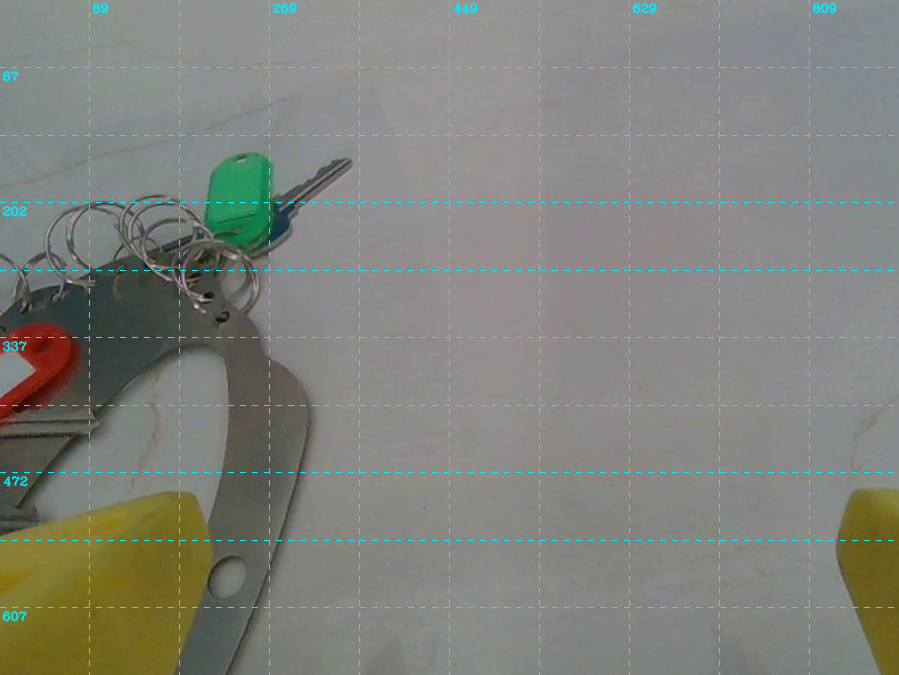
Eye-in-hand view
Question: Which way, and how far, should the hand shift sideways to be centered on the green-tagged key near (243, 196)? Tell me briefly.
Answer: 93 mm to the left or so.

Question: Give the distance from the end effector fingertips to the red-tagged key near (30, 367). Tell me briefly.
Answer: 160 mm in a straight line.

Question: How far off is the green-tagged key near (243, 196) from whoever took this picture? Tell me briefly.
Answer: 213 mm from the camera.

